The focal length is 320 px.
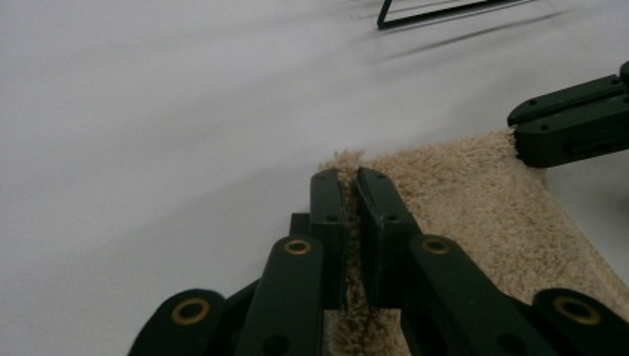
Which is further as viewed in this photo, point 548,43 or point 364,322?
point 548,43

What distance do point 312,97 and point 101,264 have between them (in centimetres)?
12.0

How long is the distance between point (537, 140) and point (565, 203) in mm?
57

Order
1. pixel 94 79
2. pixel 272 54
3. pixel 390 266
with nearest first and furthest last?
pixel 390 266 → pixel 94 79 → pixel 272 54

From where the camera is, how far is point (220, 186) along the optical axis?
13.7 centimetres

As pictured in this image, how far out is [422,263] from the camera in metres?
0.06

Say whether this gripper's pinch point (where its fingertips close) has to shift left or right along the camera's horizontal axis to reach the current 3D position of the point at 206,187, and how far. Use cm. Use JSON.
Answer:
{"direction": "left", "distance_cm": 5.5}

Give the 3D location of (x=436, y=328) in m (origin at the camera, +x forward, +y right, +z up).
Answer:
(0.061, 0.023, -0.028)

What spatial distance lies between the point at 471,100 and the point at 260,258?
158mm

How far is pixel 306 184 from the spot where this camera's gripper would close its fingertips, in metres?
0.03

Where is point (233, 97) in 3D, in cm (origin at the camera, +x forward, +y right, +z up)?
(16.2, -4.1, 4.1)

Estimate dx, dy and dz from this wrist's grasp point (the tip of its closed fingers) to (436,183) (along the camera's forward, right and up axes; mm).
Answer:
(20, 41, 5)

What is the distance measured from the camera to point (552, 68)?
232 millimetres

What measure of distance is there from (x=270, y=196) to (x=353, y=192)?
0.162ft

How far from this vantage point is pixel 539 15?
269mm

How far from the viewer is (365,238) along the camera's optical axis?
8.8cm

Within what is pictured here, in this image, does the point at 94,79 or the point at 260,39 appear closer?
the point at 94,79

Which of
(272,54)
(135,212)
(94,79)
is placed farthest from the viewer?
(272,54)

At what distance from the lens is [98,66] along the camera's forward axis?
0.509 ft

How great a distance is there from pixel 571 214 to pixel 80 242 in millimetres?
224

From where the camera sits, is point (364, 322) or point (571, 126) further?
point (571, 126)

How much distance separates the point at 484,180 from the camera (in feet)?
0.46

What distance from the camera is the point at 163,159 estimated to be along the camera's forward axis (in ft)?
0.45

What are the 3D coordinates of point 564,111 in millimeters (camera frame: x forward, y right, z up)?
(139, 109, 29)

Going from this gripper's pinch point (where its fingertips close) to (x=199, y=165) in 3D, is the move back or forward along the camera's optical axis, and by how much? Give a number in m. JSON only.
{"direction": "forward", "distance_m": 0.026}

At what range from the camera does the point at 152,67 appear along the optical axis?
16.1 cm

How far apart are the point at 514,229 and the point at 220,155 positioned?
0.13 metres
